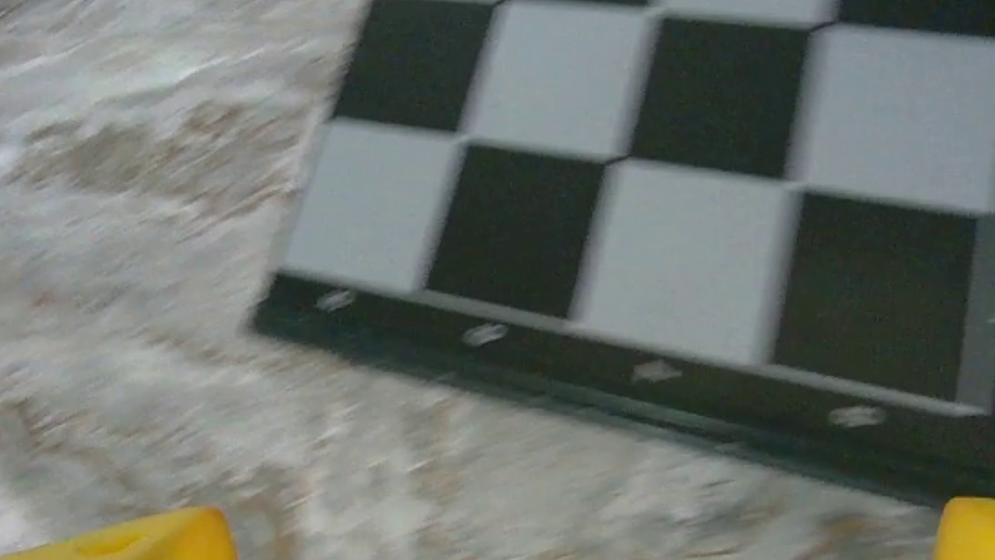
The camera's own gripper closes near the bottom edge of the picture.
Prompt: With depth held fixed, what translation aligns the gripper with the chessboard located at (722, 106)? Measure in cm.
Response: 3.1 cm to the right, then 3.5 cm up

Prompt: What is the remaining forward travel for the fingers to reach the chessboard? Measure in cm.
Response: Approximately 9.4 cm

